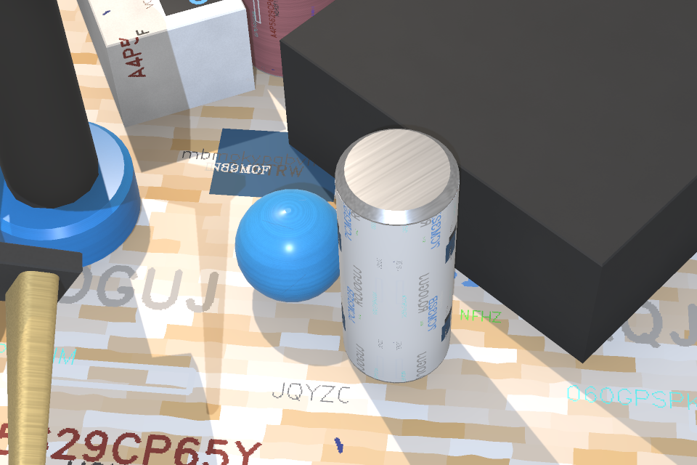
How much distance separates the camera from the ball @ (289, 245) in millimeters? 672 mm
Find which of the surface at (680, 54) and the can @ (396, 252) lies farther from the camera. the surface at (680, 54)
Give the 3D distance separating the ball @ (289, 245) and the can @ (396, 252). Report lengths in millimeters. 92 mm
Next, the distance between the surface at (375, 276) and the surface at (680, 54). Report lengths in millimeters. 208 mm
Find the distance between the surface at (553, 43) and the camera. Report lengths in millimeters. 706 mm
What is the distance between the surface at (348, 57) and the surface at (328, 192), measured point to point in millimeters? 86 mm
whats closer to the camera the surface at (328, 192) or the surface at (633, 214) the surface at (633, 214)
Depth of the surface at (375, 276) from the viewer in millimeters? 611 mm
